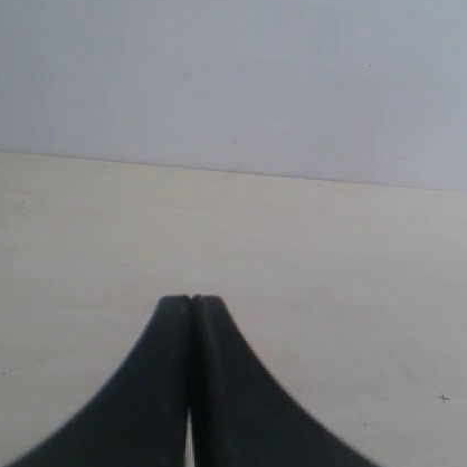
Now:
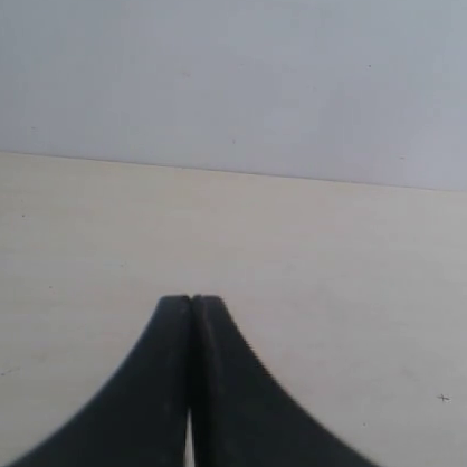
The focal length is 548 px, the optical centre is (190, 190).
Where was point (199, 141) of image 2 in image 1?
[199, 141]
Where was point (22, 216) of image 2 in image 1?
[23, 215]
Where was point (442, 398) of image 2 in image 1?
[442, 398]
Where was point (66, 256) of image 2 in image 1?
[67, 256]
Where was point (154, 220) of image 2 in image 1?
[155, 220]
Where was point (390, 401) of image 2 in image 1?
[390, 401]
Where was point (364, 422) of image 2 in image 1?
[364, 422]
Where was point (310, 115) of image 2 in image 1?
[310, 115]
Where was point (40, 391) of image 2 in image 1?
[41, 391]
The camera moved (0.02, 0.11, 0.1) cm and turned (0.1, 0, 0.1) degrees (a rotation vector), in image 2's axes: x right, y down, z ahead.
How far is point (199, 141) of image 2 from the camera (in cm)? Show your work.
In image 1: (199, 141)
Lens distortion: small
Without the rotation = (199, 141) rotated by (-0.1, 0, -0.1) degrees = (199, 142)
Parallax in y = 142 − 141 = 1 px, too small to triangulate
Depth by eye ≈ 69.7 cm
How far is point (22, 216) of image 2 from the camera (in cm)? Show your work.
In image 1: (23, 215)
Lens distortion: small
Without the rotation = (23, 215) rotated by (-0.1, 0, -0.1) degrees = (23, 216)
Parallax in x = 23 − 22 = 1 px, too small to triangulate
Depth by eye ≈ 53.5 cm
